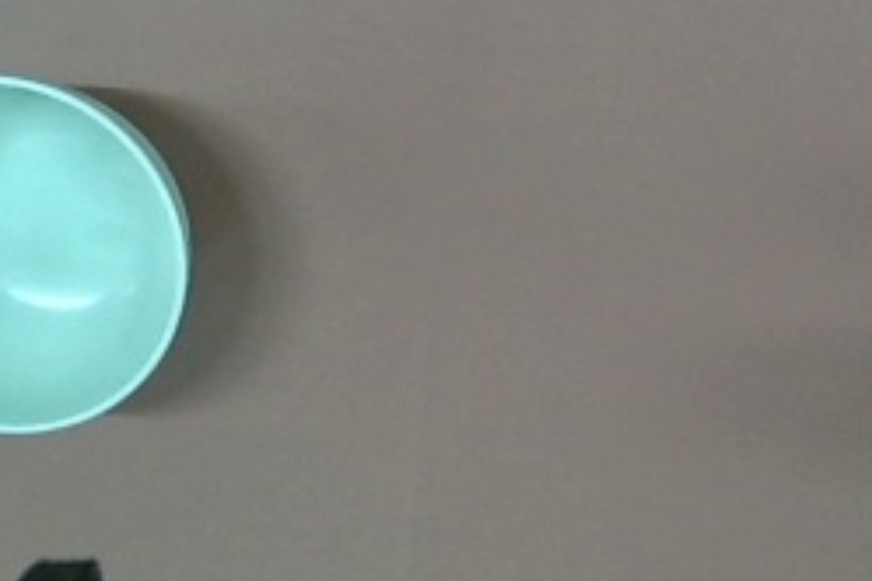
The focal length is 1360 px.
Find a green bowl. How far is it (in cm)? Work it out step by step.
Location: (1, 222)
Edges: (1, 78), (1, 432)
Apparent size = 432 - 78 = 354 px
Physical size: about 13.3 cm
Distance from the camera = focal length * physical size / apparent size = 1360 * 13.3 / 354 = 51.1 cm
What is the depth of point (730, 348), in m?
0.544
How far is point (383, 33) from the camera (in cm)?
52.4
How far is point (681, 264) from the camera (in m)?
0.538
